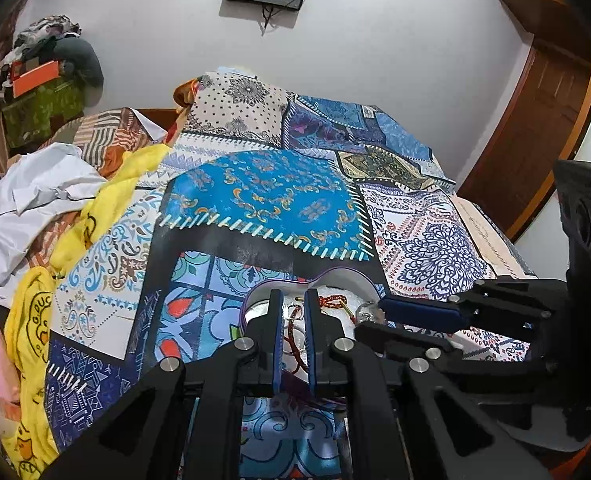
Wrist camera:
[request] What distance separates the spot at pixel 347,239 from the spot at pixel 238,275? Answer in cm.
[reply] Approx. 12.6 cm
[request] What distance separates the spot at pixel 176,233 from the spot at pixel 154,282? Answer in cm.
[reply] Approx. 4.7 cm
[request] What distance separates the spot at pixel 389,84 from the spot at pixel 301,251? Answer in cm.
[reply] Approx. 156.5 cm
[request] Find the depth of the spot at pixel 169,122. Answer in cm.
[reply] Approx. 70.0 cm
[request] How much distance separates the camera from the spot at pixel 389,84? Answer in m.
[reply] Approx. 1.253 m
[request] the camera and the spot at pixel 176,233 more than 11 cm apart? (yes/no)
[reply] Yes
